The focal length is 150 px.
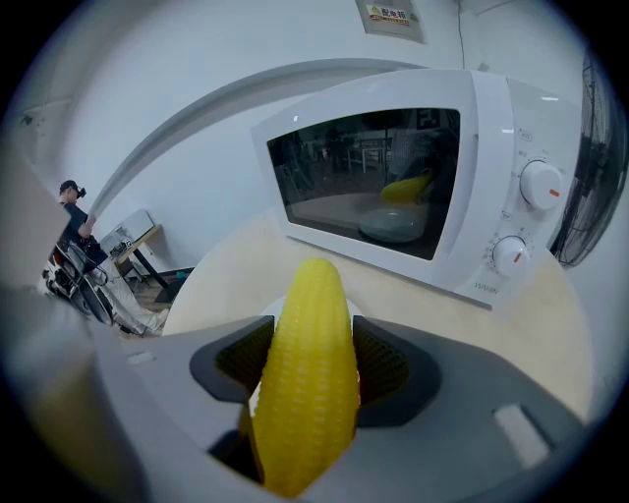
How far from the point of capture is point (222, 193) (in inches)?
42.54

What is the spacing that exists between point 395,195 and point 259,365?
0.20 metres

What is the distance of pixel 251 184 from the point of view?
1059mm

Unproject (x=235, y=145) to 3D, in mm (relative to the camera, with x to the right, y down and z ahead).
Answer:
(-577, -733, 881)

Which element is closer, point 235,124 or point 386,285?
point 386,285

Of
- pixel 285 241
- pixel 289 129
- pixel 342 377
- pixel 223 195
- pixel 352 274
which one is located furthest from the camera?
pixel 223 195

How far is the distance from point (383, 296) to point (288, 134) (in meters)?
0.28

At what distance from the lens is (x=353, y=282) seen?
0.23 meters

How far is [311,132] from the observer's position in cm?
16.4

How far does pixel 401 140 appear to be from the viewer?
0.370ft

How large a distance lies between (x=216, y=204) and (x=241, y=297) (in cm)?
123.6

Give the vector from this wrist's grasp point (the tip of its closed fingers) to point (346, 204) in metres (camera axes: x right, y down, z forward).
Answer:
(0.052, -0.112, 0.098)

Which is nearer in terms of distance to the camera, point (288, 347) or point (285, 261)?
point (288, 347)

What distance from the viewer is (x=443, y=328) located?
137mm

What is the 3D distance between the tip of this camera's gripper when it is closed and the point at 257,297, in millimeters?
164

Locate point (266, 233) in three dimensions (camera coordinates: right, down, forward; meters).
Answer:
(-0.139, -0.038, 0.419)

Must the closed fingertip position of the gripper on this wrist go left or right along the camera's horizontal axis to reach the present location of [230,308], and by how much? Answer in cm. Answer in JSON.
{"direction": "left", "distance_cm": 13.8}

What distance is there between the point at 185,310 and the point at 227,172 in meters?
1.12

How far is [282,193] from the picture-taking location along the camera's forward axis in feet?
0.90

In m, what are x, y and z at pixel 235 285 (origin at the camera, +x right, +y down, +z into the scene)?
(-0.157, 0.077, 0.268)

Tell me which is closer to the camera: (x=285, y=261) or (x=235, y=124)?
(x=285, y=261)

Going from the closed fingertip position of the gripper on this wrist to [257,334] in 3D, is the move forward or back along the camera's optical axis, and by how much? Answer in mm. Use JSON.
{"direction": "back", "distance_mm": 40}

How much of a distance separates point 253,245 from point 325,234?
8.60 inches

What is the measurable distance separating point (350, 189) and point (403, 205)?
0.07 meters

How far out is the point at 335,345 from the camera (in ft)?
0.23

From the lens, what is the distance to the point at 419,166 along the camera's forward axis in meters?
0.12

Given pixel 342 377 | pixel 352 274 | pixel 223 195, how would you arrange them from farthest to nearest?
pixel 223 195 > pixel 352 274 > pixel 342 377
